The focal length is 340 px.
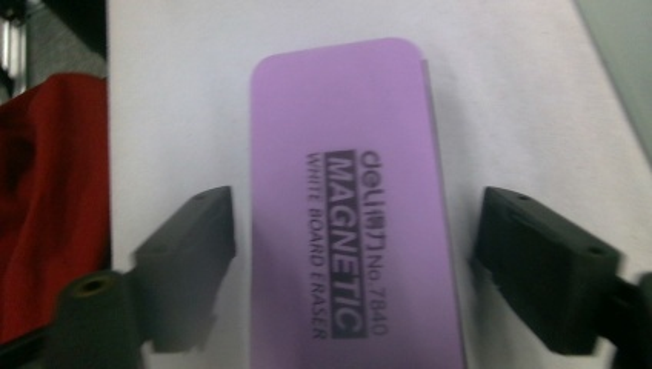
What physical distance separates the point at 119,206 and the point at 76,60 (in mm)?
1179

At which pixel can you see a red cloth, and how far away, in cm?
(45, 200), 19.8 cm

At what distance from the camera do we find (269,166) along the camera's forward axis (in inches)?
3.70

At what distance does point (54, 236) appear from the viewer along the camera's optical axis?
19.3 cm

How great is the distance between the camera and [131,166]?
0.131m

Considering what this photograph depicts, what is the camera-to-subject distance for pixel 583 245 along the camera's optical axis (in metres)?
0.061

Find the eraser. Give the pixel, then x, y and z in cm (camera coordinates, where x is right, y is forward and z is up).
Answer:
[354,208], at (0.7, 8.7, -0.6)

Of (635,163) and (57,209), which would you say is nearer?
(635,163)

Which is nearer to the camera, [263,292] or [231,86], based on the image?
[263,292]

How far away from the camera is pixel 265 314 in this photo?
2.92 inches

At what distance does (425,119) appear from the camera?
89 mm

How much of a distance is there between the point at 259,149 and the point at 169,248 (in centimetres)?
4.1

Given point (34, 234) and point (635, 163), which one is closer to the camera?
point (635, 163)

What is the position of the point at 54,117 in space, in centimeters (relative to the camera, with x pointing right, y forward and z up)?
(-18.6, 22.8, 4.6)

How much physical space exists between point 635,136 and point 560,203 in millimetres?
32

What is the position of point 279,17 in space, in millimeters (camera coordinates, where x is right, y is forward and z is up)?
(-19, 136, 68)

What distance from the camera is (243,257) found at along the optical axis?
0.379ft

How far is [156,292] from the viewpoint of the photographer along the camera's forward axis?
0.061 meters

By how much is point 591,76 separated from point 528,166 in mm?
39
